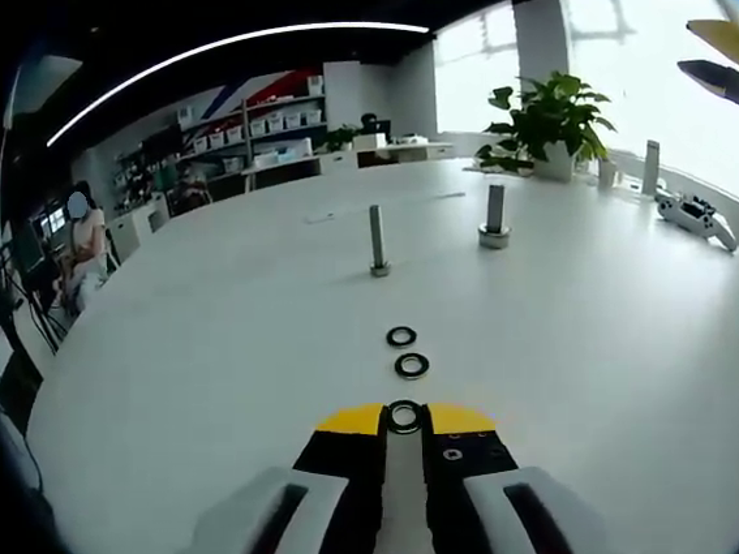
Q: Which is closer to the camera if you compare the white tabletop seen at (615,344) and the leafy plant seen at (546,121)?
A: the white tabletop
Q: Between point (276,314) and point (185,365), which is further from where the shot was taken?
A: point (276,314)
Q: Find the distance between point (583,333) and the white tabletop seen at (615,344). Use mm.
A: about 26 mm
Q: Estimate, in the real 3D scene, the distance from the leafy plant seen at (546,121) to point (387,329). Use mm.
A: about 715 mm
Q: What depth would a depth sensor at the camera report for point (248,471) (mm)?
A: about 92 mm
